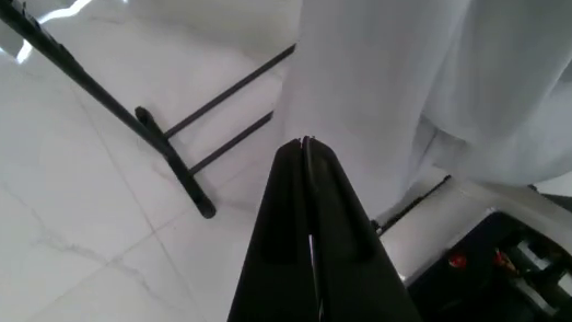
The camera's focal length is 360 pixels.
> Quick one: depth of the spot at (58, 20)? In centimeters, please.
~122.8 centimeters.
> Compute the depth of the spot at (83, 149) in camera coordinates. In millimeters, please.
~1057 millimeters.
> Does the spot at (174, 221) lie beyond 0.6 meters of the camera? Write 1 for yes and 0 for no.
1
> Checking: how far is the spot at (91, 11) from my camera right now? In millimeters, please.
~1233 millimeters.
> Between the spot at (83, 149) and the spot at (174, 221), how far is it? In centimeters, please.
~38.1 centimeters.
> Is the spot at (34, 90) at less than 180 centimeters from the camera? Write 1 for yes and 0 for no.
1
